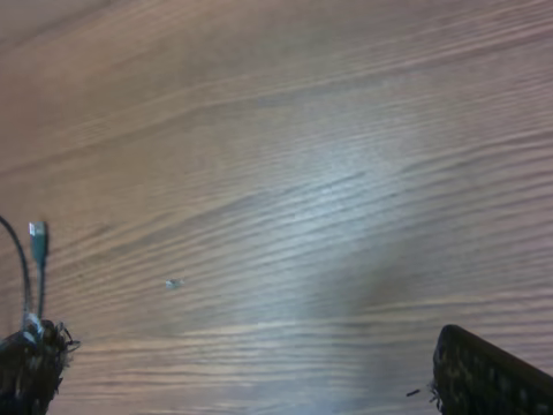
The camera is separated from the spot at pixel 171,103 by 0.39m.
The camera is separated from the spot at pixel 204,279 by 0.36m.
The camera is separated from the spot at pixel 459,322 by 0.32m.
The camera is separated from the spot at pixel 396,73 by 0.35m.
The camera is separated from the spot at pixel 171,55 by 0.39m.
The camera is separated from the spot at pixel 121,91 by 0.40m.
